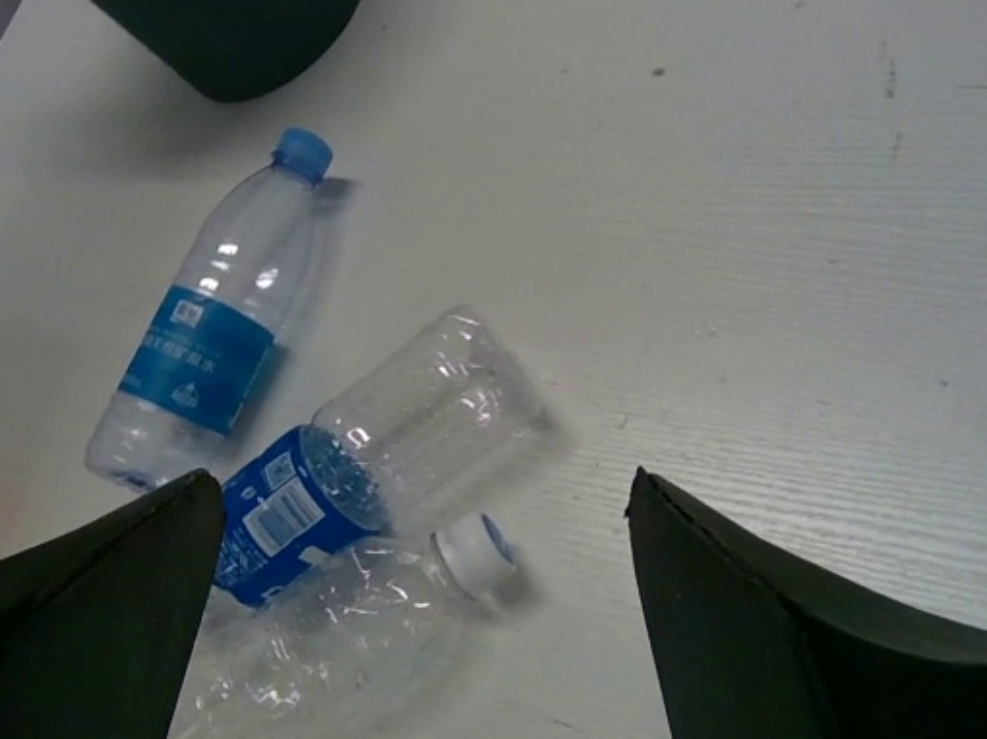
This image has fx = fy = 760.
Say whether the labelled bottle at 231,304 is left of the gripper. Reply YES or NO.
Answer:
YES
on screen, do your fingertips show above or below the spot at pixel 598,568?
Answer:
above
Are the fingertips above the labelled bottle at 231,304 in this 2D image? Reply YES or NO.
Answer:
NO
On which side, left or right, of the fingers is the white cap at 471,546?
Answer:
right
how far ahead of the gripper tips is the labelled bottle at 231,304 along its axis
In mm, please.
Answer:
216 mm
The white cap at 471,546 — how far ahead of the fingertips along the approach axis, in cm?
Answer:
6.7 cm
